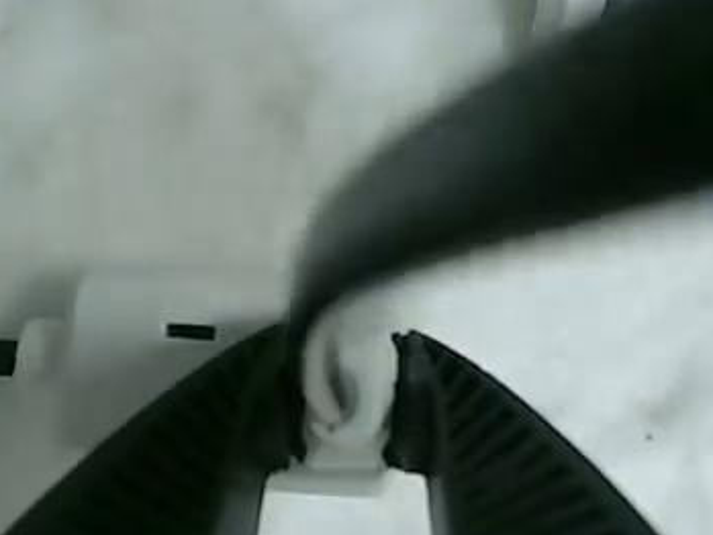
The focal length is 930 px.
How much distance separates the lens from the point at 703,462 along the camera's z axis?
141mm

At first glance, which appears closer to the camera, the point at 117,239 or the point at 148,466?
the point at 148,466

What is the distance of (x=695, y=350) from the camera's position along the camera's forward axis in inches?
5.49

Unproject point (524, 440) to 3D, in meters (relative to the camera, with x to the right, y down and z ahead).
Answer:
(0.019, 0.020, 0.109)

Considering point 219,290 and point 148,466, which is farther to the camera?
point 219,290

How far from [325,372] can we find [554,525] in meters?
0.039

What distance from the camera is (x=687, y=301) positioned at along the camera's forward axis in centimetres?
13.9

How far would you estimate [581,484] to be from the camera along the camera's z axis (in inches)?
3.95

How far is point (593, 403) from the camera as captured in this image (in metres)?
0.140

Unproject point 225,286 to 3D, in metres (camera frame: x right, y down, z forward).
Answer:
(-0.019, 0.003, 0.137)

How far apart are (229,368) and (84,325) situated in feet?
0.092

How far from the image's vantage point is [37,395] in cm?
13.8

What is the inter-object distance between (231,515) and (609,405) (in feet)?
0.214

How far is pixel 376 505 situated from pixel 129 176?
0.061 m

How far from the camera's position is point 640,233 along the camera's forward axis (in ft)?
0.454

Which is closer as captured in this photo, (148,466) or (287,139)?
(148,466)

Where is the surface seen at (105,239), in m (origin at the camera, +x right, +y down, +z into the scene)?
(-0.037, -0.004, 0.137)

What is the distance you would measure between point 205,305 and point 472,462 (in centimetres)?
5.0

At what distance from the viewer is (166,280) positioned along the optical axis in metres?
0.137

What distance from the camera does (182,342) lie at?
136 millimetres

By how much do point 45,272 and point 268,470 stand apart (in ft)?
0.155
